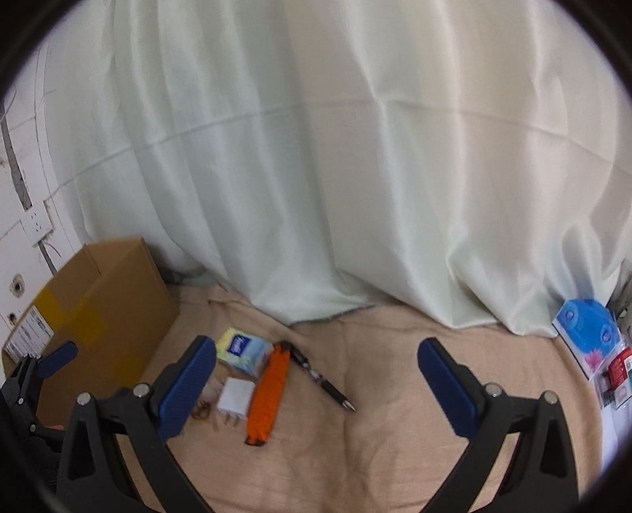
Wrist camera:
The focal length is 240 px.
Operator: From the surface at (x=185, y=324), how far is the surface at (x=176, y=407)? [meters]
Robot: 0.379 m
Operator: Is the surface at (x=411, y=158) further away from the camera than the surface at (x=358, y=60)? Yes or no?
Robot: yes
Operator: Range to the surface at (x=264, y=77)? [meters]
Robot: 0.243 m
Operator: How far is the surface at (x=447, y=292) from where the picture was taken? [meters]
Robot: 0.351 m
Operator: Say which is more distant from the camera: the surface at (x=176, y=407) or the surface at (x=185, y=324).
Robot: the surface at (x=185, y=324)
